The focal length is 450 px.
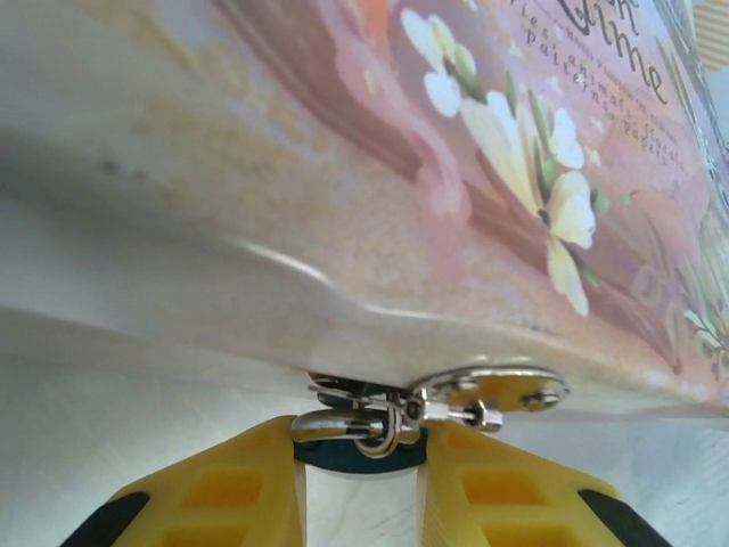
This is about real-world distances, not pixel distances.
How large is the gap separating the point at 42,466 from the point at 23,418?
13mm

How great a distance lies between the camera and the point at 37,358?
0.11 metres

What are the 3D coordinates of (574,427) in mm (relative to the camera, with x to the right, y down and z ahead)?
(124, 88, 254)

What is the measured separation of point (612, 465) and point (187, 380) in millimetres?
271

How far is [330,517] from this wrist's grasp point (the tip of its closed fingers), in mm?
78

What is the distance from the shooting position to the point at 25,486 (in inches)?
4.11

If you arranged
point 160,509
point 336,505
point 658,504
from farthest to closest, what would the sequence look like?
point 658,504
point 336,505
point 160,509

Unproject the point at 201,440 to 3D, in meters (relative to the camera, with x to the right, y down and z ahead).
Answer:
(-0.046, 0.048, 0.130)

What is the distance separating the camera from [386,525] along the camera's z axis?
0.17 m

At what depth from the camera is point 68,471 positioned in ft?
0.36

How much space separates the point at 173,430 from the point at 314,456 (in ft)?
0.22

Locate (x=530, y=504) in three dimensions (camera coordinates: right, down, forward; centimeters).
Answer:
(2.4, 3.2, 6.3)

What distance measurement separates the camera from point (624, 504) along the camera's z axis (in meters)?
0.06

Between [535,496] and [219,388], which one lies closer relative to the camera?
[535,496]

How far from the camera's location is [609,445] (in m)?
0.28

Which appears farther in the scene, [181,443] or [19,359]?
[181,443]

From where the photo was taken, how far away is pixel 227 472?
0.07 m

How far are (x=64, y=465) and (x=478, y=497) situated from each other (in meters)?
0.10

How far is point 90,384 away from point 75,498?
0.03 m

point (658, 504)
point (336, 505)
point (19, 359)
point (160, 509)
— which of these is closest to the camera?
point (160, 509)

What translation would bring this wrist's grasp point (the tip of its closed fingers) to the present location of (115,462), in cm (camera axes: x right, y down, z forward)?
(-6.4, 1.4, 2.3)

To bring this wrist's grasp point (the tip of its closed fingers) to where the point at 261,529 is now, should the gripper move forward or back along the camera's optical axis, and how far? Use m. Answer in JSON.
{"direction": "back", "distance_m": 0.038}

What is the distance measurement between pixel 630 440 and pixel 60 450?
323 millimetres

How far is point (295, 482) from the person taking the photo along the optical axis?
6.8cm

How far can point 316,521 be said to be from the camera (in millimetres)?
149

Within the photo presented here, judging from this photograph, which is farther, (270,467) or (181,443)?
(181,443)

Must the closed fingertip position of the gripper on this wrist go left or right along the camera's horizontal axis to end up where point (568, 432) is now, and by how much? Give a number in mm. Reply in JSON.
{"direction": "right", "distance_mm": 118}
